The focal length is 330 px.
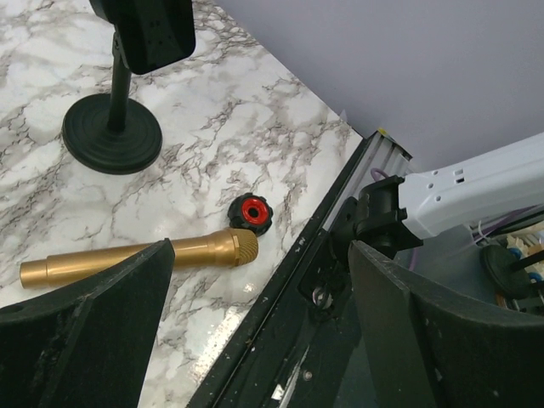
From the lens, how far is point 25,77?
395mm

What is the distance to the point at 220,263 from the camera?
379 millimetres

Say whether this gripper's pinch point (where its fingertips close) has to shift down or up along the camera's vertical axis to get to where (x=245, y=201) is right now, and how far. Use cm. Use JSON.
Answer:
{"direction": "up", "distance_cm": 2.7}

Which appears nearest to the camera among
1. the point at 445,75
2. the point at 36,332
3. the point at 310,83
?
the point at 36,332

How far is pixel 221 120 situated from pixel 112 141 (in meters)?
0.17

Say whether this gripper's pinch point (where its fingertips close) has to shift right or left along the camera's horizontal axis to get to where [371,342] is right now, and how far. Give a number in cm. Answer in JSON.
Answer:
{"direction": "right", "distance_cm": 4.1}

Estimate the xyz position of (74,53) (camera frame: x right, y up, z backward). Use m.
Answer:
(-0.267, 0.206, -0.439)

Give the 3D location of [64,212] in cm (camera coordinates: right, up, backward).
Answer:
(-22.5, -0.5, -35.3)

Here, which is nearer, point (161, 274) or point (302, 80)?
point (161, 274)

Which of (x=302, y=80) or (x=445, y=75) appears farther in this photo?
(x=302, y=80)

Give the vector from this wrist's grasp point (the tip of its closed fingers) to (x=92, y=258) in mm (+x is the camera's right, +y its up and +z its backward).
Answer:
(-170, -30, -171)

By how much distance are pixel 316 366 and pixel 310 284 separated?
10.1 centimetres

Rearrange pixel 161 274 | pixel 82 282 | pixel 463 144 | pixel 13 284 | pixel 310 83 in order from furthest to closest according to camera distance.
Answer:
pixel 310 83 → pixel 463 144 → pixel 13 284 → pixel 161 274 → pixel 82 282

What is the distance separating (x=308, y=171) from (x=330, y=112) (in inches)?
6.41

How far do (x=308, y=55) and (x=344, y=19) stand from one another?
97mm

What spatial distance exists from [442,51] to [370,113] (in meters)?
0.17

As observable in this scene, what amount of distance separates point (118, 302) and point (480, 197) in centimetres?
32.7

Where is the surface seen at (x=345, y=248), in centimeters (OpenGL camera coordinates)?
(9.7, -5.5, -45.5)

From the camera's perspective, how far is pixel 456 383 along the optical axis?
65mm

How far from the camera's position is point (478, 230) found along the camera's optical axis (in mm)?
681

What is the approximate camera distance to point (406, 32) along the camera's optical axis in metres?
0.54

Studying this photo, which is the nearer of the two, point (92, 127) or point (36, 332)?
point (36, 332)

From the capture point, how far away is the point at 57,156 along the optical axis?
1.226ft

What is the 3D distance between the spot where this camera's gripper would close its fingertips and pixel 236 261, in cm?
23.7

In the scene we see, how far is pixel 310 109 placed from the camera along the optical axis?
24.22 inches

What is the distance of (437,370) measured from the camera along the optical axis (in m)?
0.07

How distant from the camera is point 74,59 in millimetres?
435
